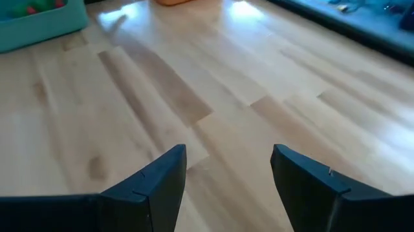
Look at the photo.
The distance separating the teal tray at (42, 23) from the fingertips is 435 mm.
